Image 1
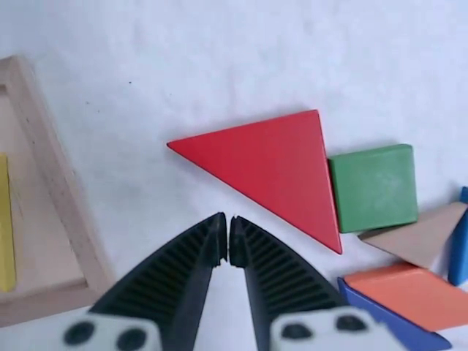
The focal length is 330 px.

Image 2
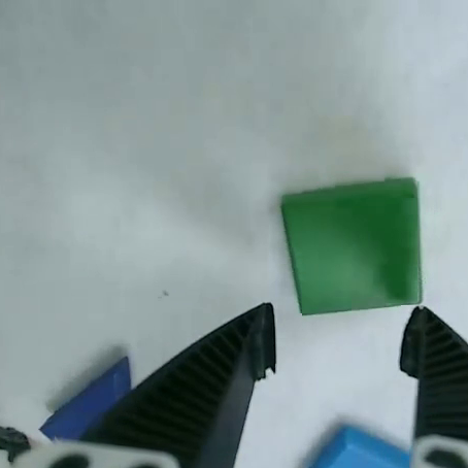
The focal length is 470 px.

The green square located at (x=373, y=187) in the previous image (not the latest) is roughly 4 cm across.
